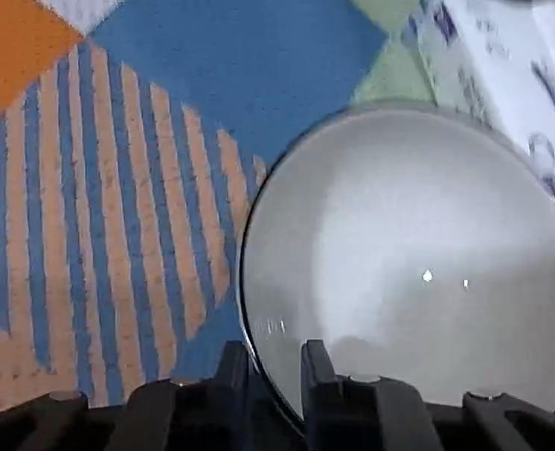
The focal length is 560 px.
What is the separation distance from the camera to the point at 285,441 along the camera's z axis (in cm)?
18.8

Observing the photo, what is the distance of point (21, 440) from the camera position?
0.081m

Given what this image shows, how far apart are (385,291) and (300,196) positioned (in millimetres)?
48

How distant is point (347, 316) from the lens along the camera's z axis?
7.60 inches

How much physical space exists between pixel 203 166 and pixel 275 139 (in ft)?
0.120

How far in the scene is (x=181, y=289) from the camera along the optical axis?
0.677 ft

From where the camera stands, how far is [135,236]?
20.9 centimetres

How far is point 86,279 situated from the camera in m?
0.197

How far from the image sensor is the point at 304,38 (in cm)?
27.8

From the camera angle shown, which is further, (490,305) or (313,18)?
(313,18)

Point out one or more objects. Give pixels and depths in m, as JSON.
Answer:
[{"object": "white bowl", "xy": [413, 245], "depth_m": 0.198}]

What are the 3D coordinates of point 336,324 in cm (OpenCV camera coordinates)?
(2.1, 3.5, 19.1)

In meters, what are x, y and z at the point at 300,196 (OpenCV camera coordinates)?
(0.008, -0.010, 0.184)

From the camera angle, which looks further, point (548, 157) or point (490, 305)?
point (548, 157)

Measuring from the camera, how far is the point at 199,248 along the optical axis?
21.5 centimetres

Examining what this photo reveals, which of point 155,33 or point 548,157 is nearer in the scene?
point 548,157

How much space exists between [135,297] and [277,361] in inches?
2.46

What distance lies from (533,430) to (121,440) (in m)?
0.068
